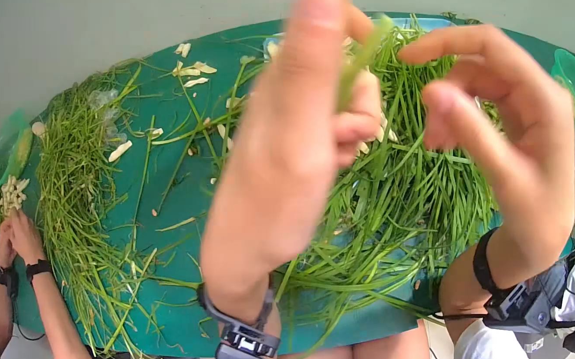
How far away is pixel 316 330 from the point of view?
12.99 inches

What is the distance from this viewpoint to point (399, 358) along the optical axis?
0.405 m

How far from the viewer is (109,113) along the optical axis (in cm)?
44.8

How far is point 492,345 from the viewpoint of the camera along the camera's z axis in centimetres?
16.7

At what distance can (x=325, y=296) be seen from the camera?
0.331m

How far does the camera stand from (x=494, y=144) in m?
0.085

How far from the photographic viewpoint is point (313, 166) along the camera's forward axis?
0.268ft

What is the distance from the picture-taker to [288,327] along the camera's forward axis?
1.053 feet

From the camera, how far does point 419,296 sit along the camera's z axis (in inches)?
12.27
